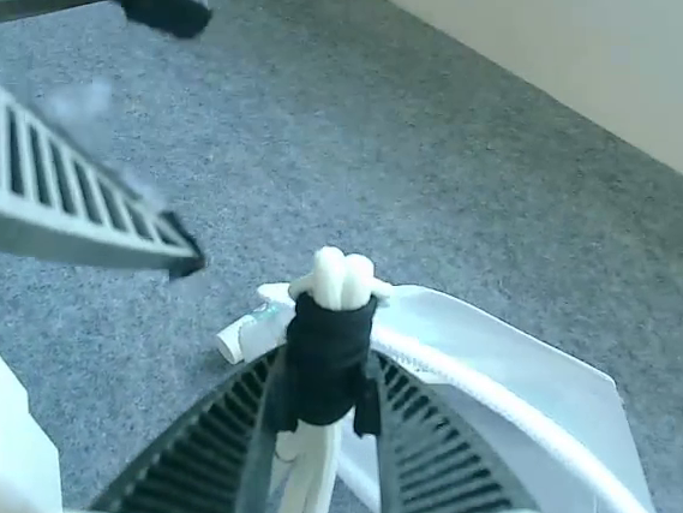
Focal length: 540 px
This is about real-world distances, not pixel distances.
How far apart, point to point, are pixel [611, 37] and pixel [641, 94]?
A string stretched from pixel [611, 37] to pixel [641, 94] would measure 5.6 cm.
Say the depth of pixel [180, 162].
From where the picture was taken, pixel [180, 162] is about 42.5 cm away.
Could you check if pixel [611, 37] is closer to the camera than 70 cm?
yes
